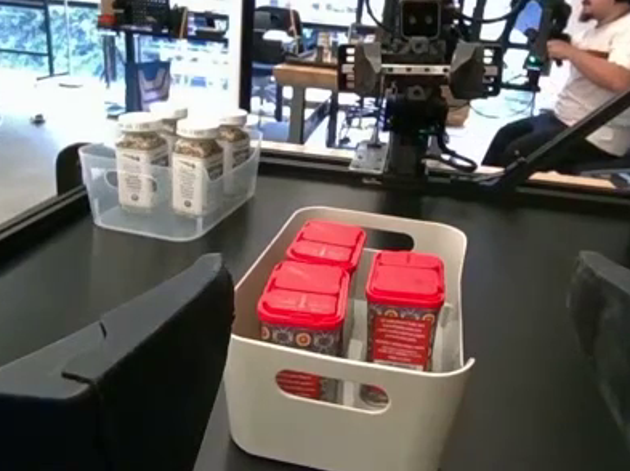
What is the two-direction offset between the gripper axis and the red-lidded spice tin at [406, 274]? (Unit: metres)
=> 0.022 right, 0.103 down
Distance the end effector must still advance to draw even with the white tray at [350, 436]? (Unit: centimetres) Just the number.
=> 10.9
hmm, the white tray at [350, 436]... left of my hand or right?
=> left
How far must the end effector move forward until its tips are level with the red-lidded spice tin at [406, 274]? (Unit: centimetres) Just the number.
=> 18.9
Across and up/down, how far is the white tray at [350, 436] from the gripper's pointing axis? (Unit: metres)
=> 0.012 left, 0.153 down
